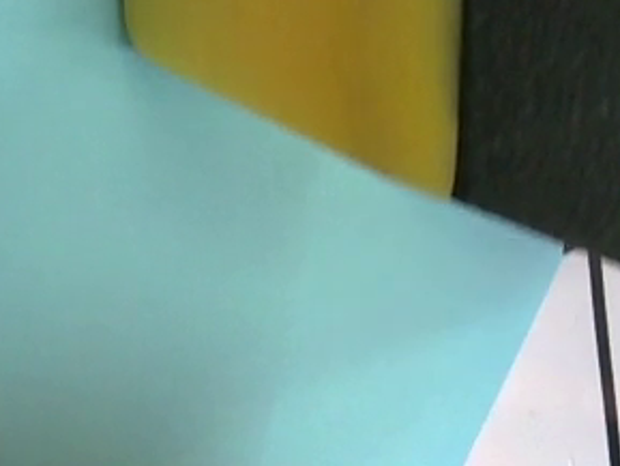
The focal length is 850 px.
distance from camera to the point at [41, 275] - 0.08 m
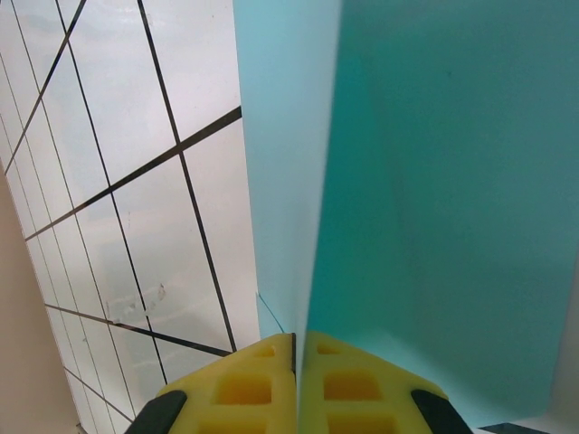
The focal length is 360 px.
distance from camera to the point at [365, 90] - 0.09 m
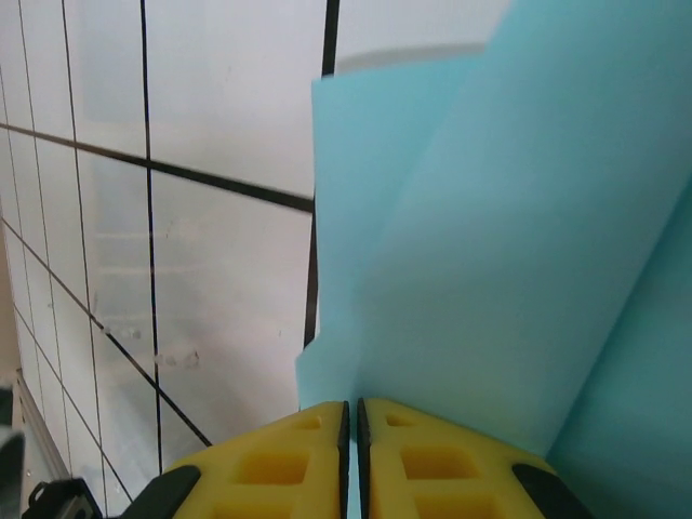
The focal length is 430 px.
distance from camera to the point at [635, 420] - 0.06 m
